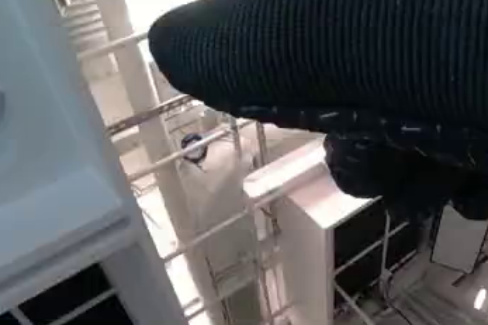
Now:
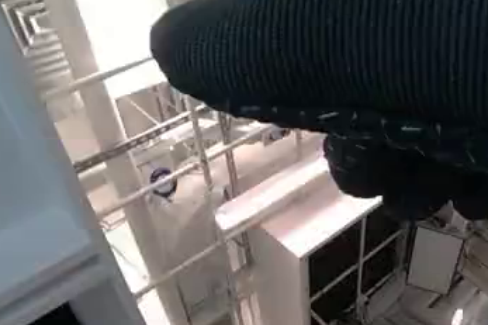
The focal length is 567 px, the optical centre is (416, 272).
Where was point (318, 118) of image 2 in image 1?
on the gripper
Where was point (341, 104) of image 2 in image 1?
on the gripper
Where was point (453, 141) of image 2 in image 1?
on the gripper
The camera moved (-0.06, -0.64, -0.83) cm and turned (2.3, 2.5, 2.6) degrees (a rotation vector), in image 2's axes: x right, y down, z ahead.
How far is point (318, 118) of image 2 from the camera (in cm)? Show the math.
Same point in image 1: it moves with the camera, so can't triangulate
Depth by eye ~ 7.7 cm
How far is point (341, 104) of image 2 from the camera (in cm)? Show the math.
Same point in image 1: it moves with the camera, so can't triangulate
Depth by eye ~ 7.3 cm
